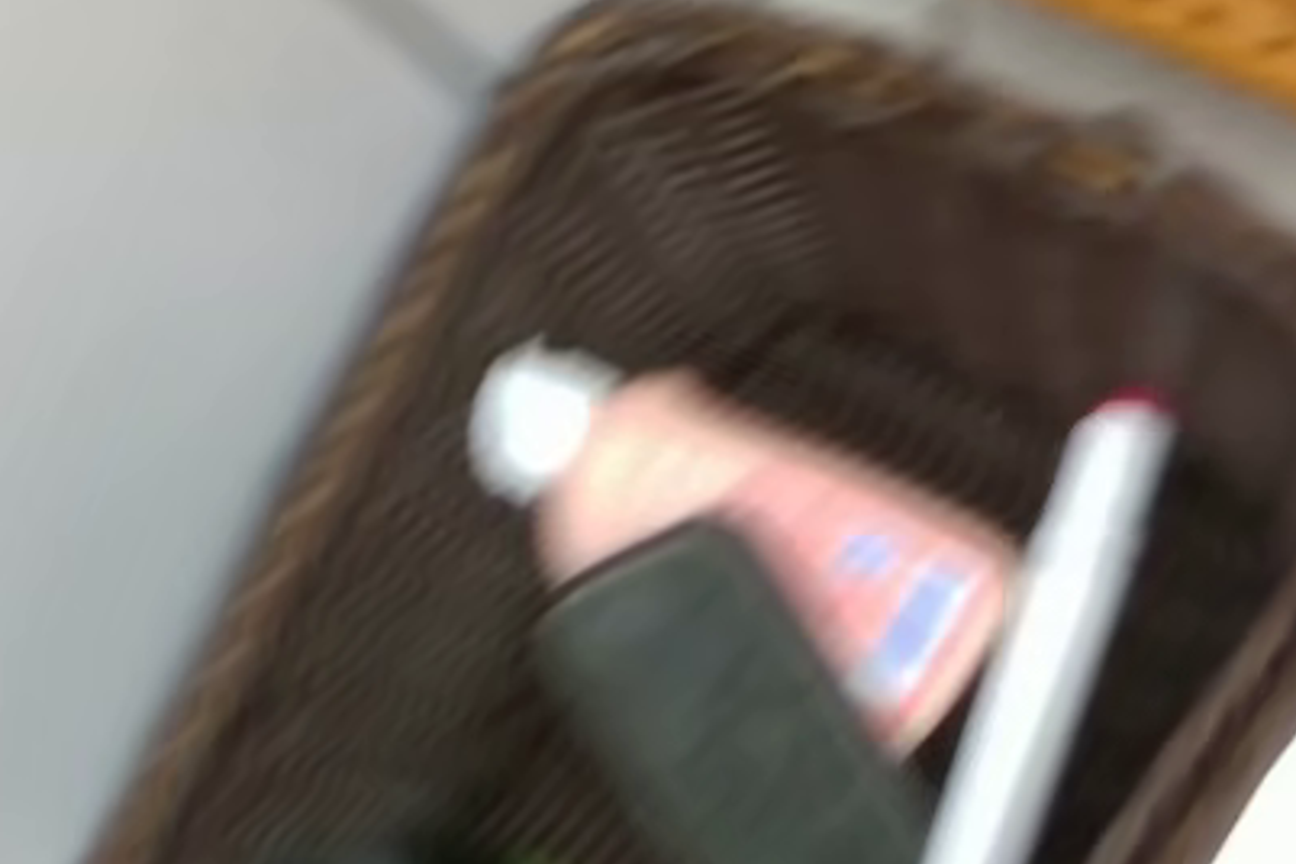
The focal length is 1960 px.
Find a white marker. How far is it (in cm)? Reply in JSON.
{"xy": [1088, 536], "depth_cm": 41.2}
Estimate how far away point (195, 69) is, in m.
0.400
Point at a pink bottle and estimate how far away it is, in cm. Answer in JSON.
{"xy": [894, 578], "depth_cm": 44.4}
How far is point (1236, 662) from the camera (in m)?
0.347
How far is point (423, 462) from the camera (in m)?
0.447
